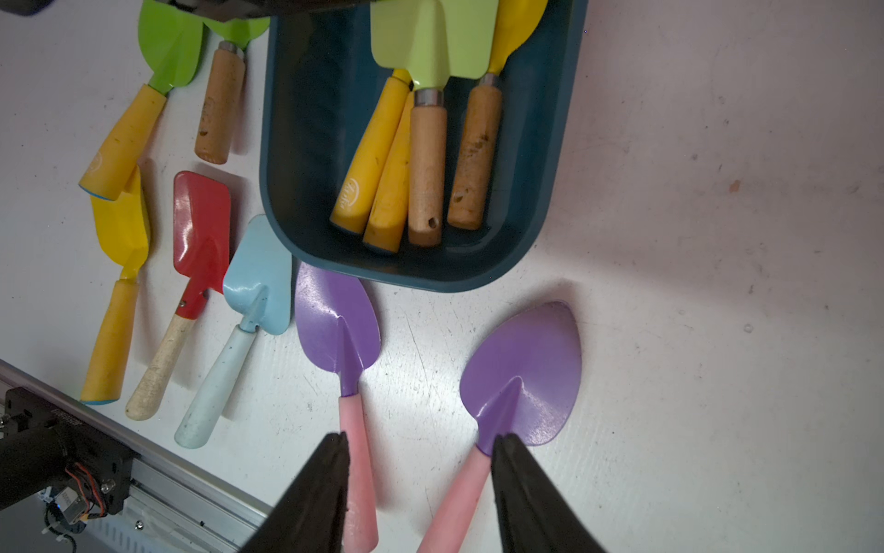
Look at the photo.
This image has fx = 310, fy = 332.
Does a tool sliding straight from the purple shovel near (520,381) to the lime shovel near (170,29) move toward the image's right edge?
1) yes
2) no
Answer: 2) no
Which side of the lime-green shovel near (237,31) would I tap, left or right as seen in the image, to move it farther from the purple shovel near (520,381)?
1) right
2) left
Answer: 1) right
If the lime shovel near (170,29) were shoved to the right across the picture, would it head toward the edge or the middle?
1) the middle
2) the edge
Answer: 1) the middle
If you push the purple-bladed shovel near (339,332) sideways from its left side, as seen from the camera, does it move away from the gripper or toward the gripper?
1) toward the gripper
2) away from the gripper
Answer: 1) toward the gripper
